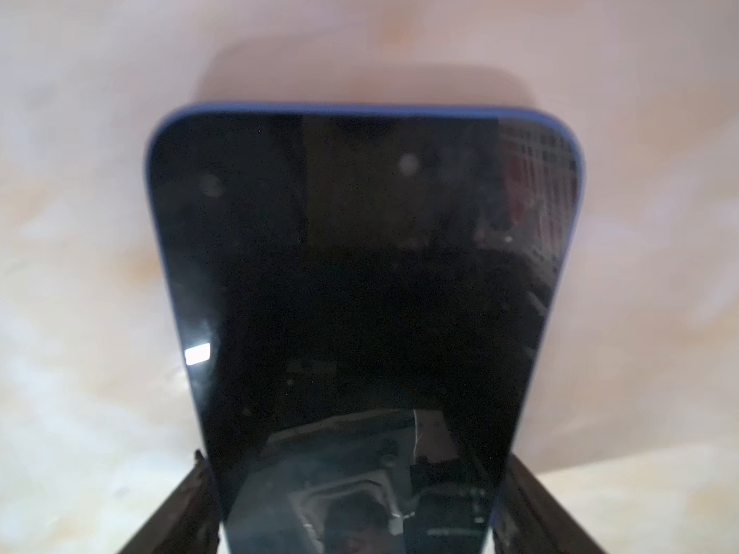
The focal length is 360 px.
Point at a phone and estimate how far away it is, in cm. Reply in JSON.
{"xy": [344, 494], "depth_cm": 8.6}
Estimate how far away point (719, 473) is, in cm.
9.5
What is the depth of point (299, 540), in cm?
9.3
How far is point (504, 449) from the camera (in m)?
0.081
